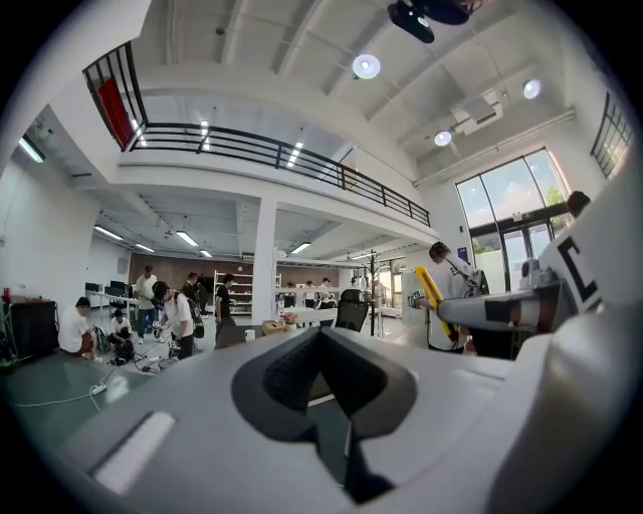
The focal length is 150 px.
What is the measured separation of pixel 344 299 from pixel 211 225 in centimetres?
330.8

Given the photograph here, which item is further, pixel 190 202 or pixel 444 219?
pixel 444 219

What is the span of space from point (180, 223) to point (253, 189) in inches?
102.68

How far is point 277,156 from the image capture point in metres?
2.165

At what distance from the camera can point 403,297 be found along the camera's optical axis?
484.0 centimetres

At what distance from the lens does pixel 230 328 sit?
1.254 meters

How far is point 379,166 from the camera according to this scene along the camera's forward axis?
379.8 cm

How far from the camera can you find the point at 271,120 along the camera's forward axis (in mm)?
3252

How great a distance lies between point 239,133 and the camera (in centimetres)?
188.5

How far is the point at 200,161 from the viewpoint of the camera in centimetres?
140.1

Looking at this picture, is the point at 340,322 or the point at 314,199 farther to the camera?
the point at 314,199

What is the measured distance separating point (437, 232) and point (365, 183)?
3.198 metres

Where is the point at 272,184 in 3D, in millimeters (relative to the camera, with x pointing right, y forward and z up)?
(-622, 1889, 969)

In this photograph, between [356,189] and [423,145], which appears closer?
[356,189]

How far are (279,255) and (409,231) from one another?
3.084 metres

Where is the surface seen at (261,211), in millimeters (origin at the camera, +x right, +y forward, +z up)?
(-711, 1782, 556)

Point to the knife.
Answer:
(431, 296)

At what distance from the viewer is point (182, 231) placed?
2.435 meters
